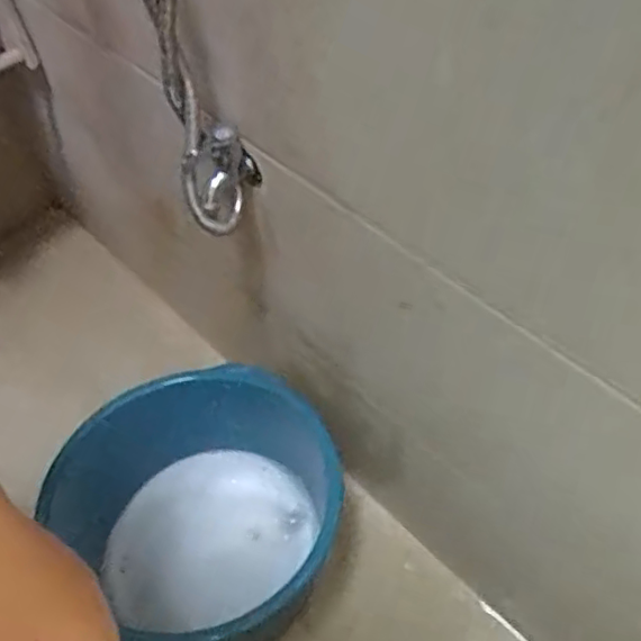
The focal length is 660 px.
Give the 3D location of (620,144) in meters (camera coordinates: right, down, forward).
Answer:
(0.169, -0.099, 0.366)

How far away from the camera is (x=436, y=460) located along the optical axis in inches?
31.46

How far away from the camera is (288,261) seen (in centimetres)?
75.0

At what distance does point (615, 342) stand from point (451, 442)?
34.8 cm

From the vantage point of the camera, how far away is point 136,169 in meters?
0.97

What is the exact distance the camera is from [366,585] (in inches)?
37.40

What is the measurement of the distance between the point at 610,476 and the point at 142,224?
0.81m

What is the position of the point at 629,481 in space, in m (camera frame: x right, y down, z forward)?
(0.277, 0.145, 0.575)

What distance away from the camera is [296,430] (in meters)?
0.95

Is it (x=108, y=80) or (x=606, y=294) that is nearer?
(x=606, y=294)

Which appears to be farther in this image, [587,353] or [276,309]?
[276,309]

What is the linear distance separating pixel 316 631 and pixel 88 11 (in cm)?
84.2

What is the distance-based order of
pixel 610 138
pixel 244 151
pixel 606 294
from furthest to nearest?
pixel 244 151 > pixel 606 294 > pixel 610 138

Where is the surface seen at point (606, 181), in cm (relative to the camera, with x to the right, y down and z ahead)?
(17.3, -8.4, 39.1)

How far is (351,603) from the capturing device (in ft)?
3.09

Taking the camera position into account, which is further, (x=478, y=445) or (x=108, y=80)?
(x=108, y=80)

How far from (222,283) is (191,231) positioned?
84mm

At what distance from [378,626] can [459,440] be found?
35.2cm

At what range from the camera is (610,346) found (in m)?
0.44

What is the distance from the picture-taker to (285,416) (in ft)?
3.11

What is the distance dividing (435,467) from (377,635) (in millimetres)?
289

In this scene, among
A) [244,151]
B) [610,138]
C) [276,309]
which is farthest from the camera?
[276,309]

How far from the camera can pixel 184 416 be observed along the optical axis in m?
1.00
